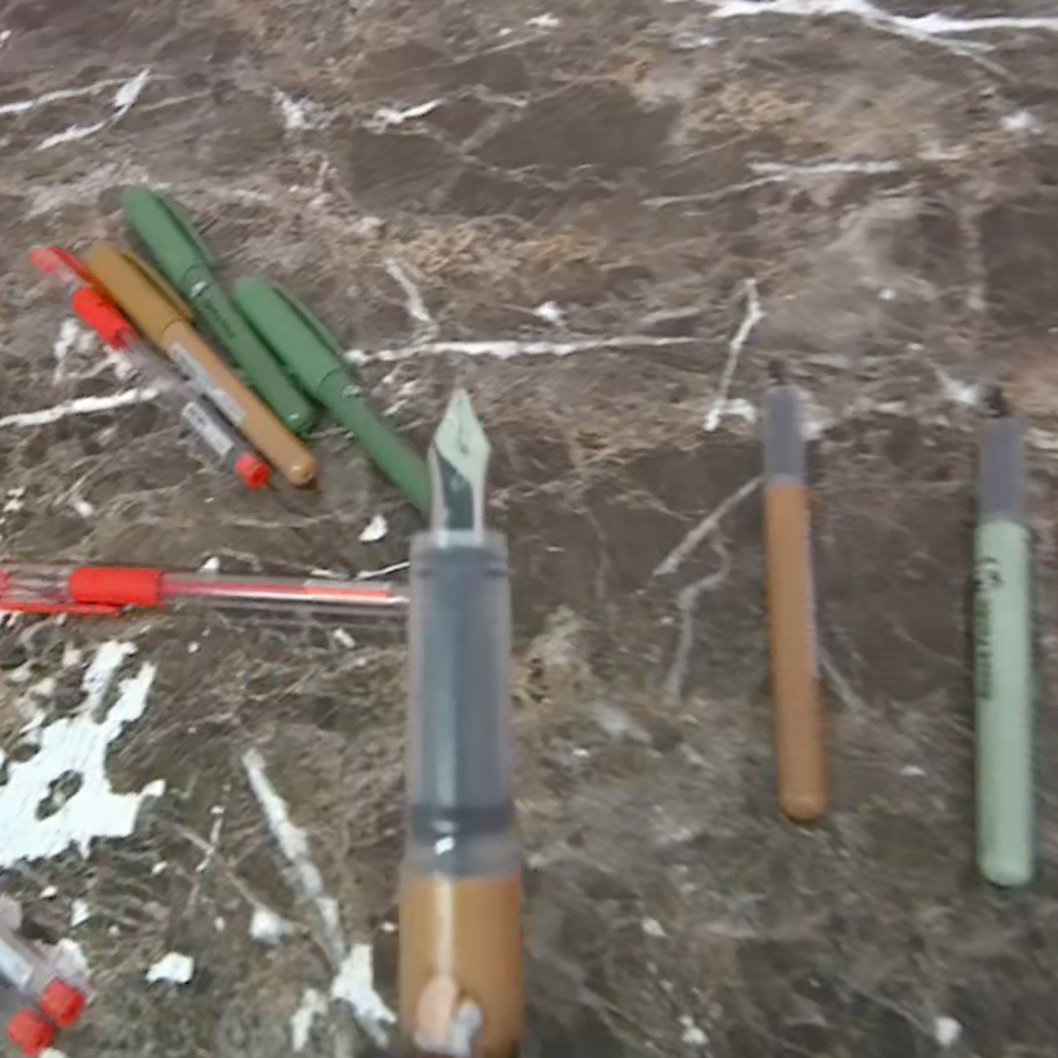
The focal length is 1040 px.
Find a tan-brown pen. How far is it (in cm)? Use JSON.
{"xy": [791, 561], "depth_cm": 26.7}
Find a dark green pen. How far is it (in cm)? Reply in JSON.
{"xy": [168, 234], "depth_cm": 38.2}
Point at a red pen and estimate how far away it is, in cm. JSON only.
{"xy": [146, 369], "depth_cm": 36.5}
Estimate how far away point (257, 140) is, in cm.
42.0
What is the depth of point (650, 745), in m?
0.26
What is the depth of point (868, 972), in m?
0.23
